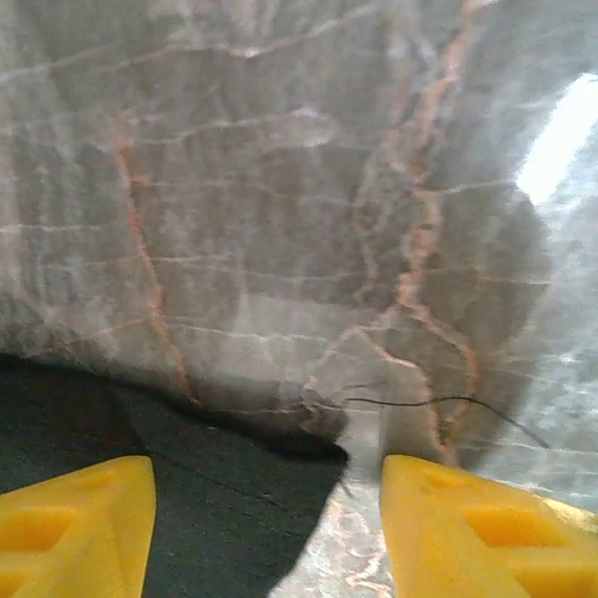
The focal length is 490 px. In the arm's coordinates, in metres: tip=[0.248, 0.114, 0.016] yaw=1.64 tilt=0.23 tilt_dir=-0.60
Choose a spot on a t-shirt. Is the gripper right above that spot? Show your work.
T-shirt: pixel (223, 498)
Where the gripper would land: (268, 470)
Offset right in the image ≈ -0.010 m
Offset up in the image ≈ -0.010 m
Image right, in the arm's axes = (cos(yaw), sin(yaw)) = (cos(1.64), sin(1.64)) = (-0.069, 0.998)
Image up, in the arm's axes = (-sin(yaw), cos(yaw)) = (-0.998, -0.069)
Move = offset right × image right + offset up × image up = -0.010 × (-0.069, 0.998) + (-0.010) × (-0.998, -0.069) = (0.011, -0.009) m
Goal = tip + move = (0.248, 0.114) + (0.011, -0.009) = (0.259, 0.105) m
Distance to move = √(0.011² + (-0.009)²) = 0.014 m
Lined up (within 0.02 m)? 0.014 < 0.02, so yes
